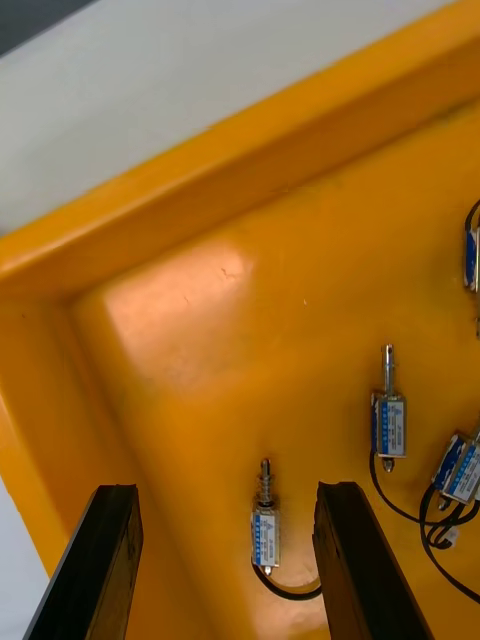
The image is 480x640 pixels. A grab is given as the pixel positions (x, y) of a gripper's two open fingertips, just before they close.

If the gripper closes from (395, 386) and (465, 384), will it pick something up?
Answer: No

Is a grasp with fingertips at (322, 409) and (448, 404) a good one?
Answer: Yes

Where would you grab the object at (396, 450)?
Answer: [[347, 425], [423, 429]]

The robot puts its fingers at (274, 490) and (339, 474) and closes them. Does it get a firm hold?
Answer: No

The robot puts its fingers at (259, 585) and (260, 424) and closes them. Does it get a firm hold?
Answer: Yes

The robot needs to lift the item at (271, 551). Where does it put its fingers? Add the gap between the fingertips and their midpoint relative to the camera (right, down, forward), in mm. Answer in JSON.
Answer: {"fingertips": [[231, 503], [301, 508]], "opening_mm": 37, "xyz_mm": [19, 104, 207]}

